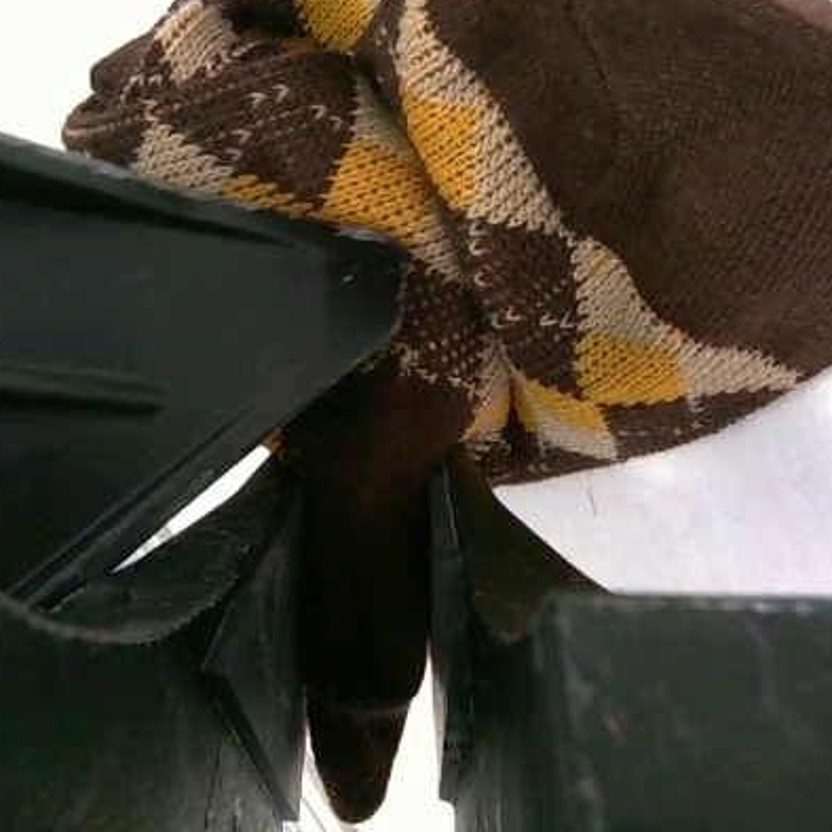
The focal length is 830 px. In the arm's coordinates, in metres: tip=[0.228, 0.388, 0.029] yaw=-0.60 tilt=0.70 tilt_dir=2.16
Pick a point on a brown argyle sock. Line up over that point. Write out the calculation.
Brown argyle sock: pixel (666, 174)
Going straight down, the gripper lands at: (439, 390)
Error right in the image ≈ 0.041 m
Error up in the image ≈ 0.061 m
Image right, in the arm's axes = (cos(yaw), sin(yaw)) = (cos(-0.60), sin(-0.60)) = (0.825, -0.565)
Image up, in the arm's axes = (-sin(yaw), cos(yaw)) = (0.565, 0.825)
Move = error right · image right + error up · image up = 0.041 · (0.825, -0.565) + 0.061 · (0.565, 0.825) = (0.068, 0.027) m
Goal = tip + move = (0.228, 0.388) + (0.068, 0.027) = (0.296, 0.415) m
Distance to move = √(0.068² + 0.027²) = 0.073 m
Lined up to begin with (within 0.02 m)? 0.073 ≥ 0.02, so no
